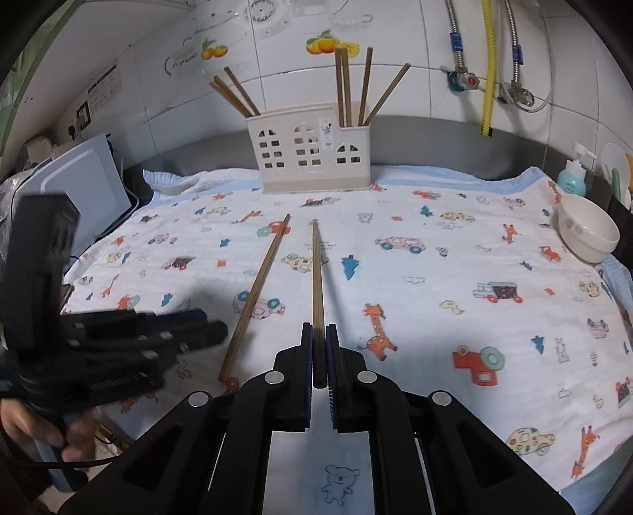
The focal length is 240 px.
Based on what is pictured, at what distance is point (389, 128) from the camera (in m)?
0.395

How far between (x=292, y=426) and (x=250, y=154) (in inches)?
19.85

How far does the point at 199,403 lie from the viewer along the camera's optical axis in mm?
61

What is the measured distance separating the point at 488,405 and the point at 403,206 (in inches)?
10.98

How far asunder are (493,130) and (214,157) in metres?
0.600

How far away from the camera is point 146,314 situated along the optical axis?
15.4cm

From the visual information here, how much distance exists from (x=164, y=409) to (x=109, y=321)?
0.264 ft

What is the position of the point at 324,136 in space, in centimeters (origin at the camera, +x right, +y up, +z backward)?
(1.3, 19.7, -32.5)

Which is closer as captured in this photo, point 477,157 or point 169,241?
point 169,241

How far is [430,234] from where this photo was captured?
268mm

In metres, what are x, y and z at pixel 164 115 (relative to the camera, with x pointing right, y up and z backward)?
(-0.371, 0.378, -0.423)

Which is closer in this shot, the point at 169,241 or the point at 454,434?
the point at 454,434

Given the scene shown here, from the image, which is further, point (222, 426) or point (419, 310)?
point (419, 310)

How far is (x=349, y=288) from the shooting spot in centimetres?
22.1

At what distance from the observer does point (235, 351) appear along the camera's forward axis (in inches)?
7.16

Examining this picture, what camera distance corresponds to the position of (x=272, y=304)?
21.7 centimetres

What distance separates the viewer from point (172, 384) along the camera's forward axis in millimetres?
161

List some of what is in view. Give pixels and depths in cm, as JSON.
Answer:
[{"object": "holder", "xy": [312, 150], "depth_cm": 34.7}]
